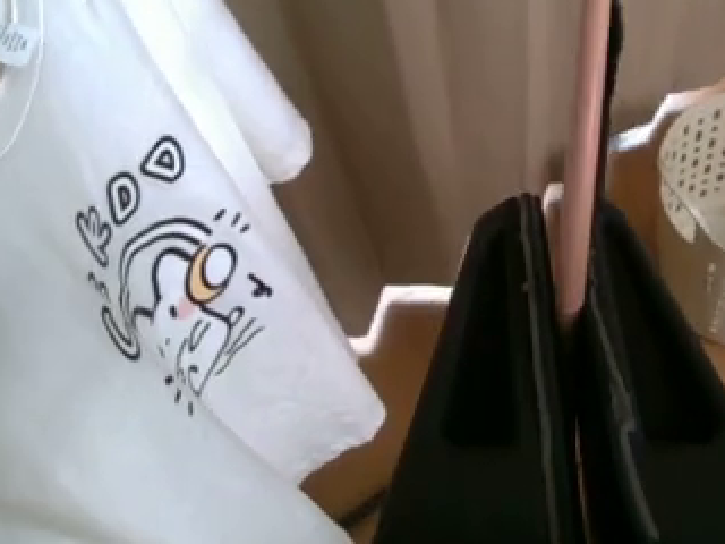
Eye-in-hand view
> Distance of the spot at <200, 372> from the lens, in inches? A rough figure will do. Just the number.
26
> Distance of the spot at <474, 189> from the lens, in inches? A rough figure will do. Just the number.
53
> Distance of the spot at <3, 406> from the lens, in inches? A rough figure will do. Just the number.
16
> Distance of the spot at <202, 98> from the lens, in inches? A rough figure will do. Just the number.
23
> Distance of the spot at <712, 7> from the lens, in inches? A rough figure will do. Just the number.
52
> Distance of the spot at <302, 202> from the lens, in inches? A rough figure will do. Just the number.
43
